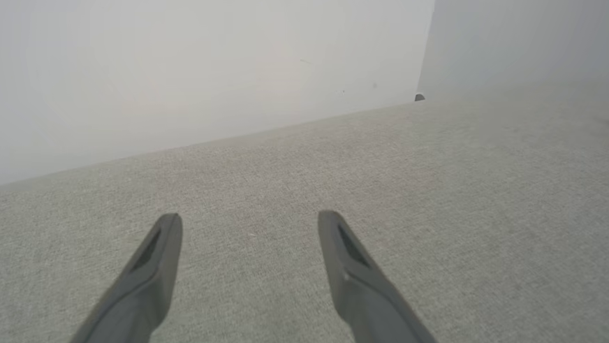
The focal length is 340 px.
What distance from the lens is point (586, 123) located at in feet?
1.220

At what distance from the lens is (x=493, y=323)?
0.586 ft

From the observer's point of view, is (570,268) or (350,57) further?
(350,57)

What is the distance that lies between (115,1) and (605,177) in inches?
20.90

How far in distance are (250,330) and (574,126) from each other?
1.221 ft

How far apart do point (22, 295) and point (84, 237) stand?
0.050 metres

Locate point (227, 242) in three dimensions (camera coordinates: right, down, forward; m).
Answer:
(-0.049, 0.045, 0.213)

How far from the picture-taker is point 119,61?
0.430m

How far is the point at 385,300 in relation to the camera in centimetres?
7.3

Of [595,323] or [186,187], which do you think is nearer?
[595,323]

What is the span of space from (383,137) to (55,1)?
414 millimetres

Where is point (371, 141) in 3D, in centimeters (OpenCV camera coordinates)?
(6.1, -2.8, 32.9)

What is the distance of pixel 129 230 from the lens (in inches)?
8.72

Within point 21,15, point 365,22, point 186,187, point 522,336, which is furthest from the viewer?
point 365,22

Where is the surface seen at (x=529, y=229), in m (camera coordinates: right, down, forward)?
(0.140, 0.036, 0.233)

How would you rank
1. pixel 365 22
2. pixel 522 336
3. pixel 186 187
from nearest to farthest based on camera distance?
pixel 522 336 → pixel 186 187 → pixel 365 22

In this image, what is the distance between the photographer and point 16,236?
0.218m

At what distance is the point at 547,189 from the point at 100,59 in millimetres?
499

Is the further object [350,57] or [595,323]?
[350,57]

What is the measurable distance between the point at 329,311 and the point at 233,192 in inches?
4.69

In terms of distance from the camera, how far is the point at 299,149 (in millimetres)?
319

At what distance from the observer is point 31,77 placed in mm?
389

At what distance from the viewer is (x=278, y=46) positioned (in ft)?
1.741
